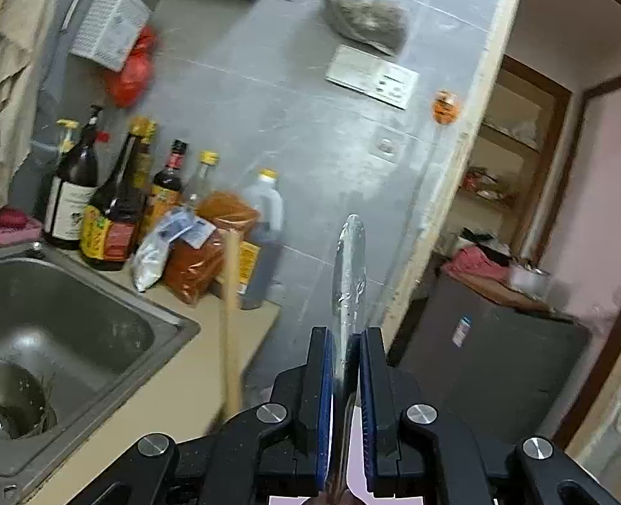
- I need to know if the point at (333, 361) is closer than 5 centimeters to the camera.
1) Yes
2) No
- 2) No
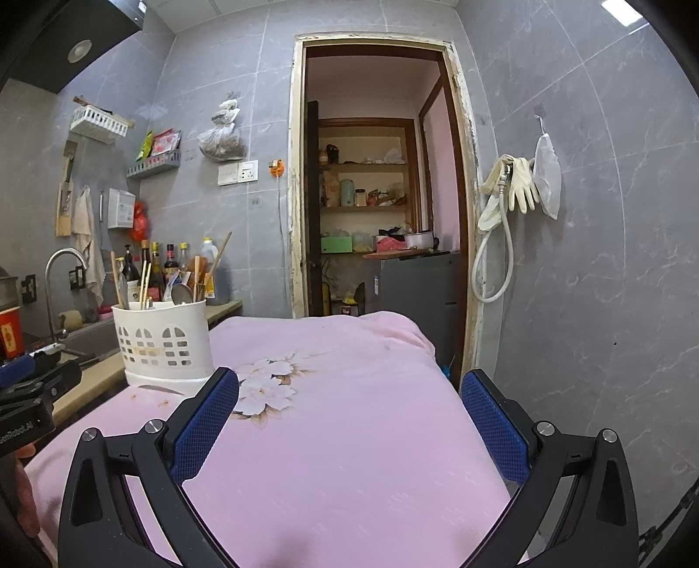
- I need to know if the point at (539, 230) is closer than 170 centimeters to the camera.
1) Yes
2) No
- 1) Yes
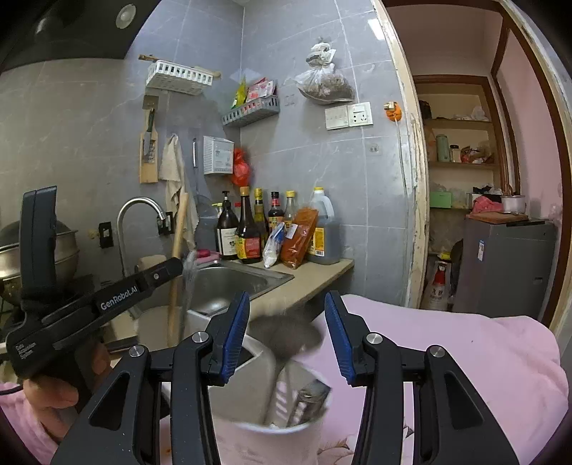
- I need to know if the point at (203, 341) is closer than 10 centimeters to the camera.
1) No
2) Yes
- 2) Yes
